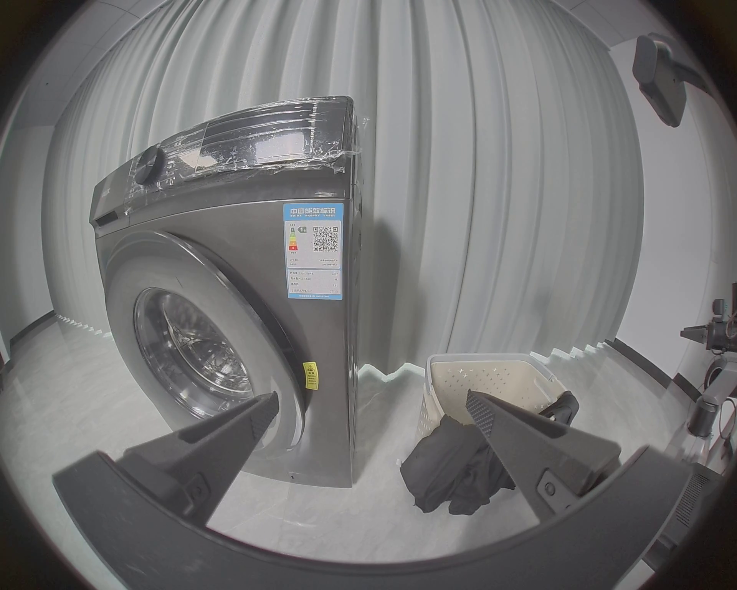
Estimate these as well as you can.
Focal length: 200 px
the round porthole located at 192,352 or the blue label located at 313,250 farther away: round porthole
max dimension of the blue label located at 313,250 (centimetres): 11.0
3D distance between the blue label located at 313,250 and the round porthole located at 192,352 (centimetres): 45.0
